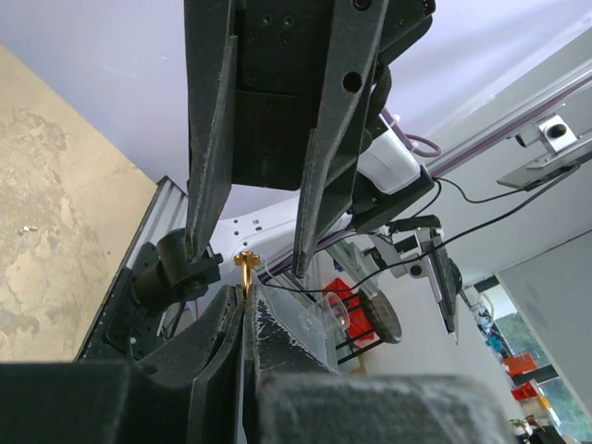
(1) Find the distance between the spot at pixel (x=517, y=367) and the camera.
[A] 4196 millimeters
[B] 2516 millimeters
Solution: B
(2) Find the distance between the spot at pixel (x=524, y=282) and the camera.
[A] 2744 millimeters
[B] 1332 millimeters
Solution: A
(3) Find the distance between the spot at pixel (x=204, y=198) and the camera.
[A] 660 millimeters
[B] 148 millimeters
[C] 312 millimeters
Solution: B
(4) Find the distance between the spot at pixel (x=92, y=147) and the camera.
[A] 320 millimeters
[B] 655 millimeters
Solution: B
